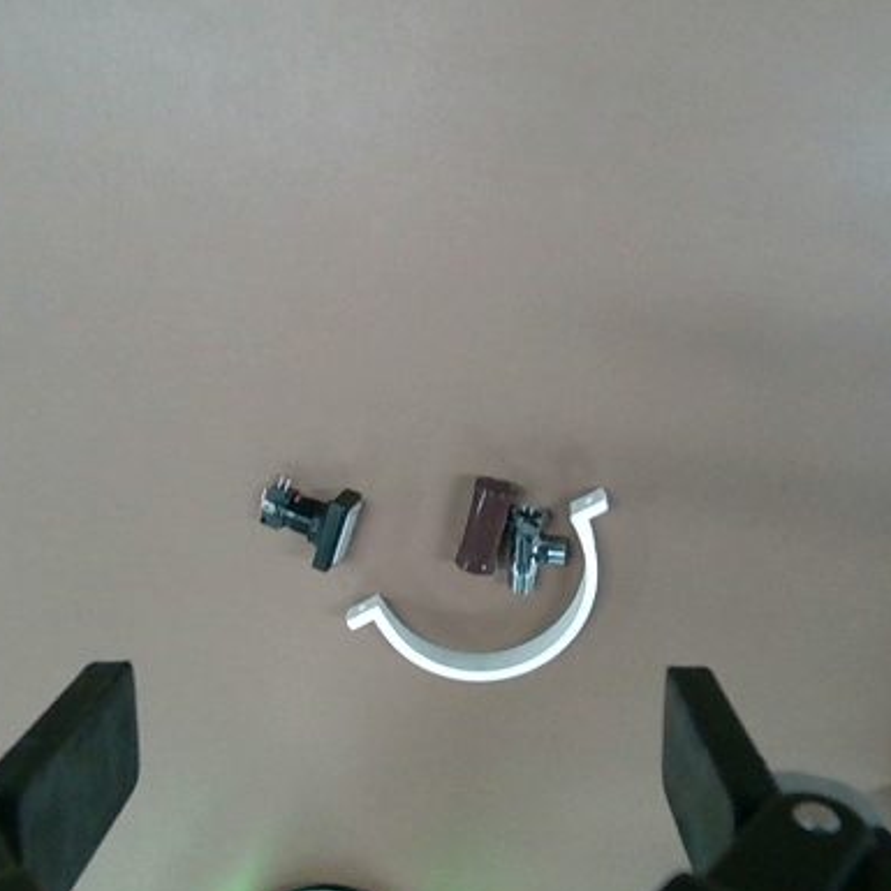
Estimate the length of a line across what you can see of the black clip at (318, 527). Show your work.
Actual size ≈ 6.7 cm
Endpoints: (259, 515), (352, 534)
Size in the image = √((352 − 259)² + (534 − 515)²) = 95 px
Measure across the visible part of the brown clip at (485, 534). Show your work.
Actual size ≈ 6.6 cm
Endpoints: (476, 575), (499, 481)
Size in the image = √((499 − 476)² + (575 − 481)²) = 97 px
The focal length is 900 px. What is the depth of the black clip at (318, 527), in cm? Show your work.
Distance from the camera = focal length × actual size ÷ size in the image = 900 × 6.7 ÷ 95 = 63.5 cm
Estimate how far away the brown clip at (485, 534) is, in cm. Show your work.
Distance from the camera = focal length × actual size ÷ size in the image = 900 × 6.6 ÷ 97 = 61.2 cm
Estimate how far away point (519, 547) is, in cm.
60.9
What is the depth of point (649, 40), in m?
0.549
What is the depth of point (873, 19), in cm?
54.1
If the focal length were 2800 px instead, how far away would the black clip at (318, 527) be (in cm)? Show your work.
Distance from the camera = focal length × actual size ÷ size in the image = 2800 × 6.7 ÷ 95 = 197.5 cm
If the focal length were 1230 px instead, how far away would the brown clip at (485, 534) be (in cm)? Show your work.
Distance from the camera = focal length × actual size ÷ size in the image = 1230 × 6.6 ÷ 97 = 83.7 cm
